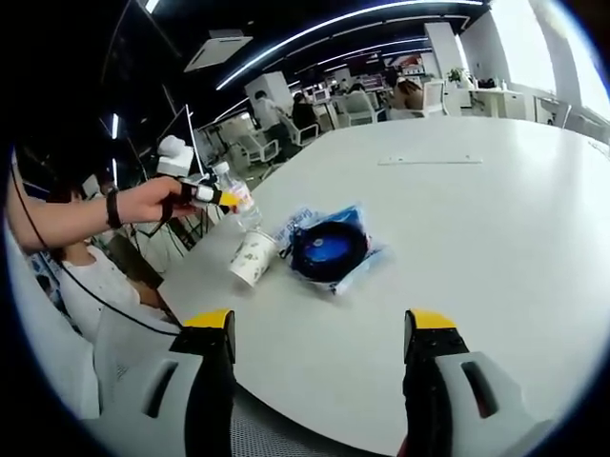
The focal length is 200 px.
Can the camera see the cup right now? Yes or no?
Yes
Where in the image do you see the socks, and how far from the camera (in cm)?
I can't find the socks in this picture.
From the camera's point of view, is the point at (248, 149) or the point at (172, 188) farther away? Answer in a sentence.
The point at (248, 149) is the more distant one.
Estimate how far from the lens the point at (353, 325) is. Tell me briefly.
Looks like 20.7 cm.
